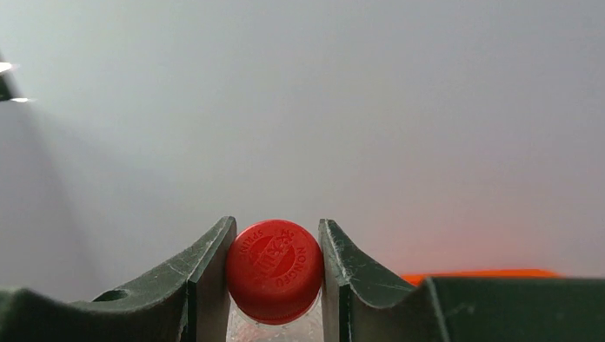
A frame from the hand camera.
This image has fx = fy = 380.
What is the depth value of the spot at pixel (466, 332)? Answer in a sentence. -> From where the picture was taken, the spot at pixel (466, 332) is about 1.3 inches away.
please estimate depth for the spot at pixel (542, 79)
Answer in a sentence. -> In camera coordinates, the spot at pixel (542, 79) has a depth of 19.5 inches.
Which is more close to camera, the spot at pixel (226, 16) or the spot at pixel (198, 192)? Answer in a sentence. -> Looking at the spot at pixel (226, 16) and the spot at pixel (198, 192), what sits nearer the lens is the spot at pixel (226, 16).
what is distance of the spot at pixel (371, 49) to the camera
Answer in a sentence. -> The camera's distance to the spot at pixel (371, 49) comes out to 21.7 inches.
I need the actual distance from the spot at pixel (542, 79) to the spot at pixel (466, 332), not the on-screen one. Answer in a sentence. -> The spot at pixel (542, 79) and the spot at pixel (466, 332) sit about 22.3 inches from each other.
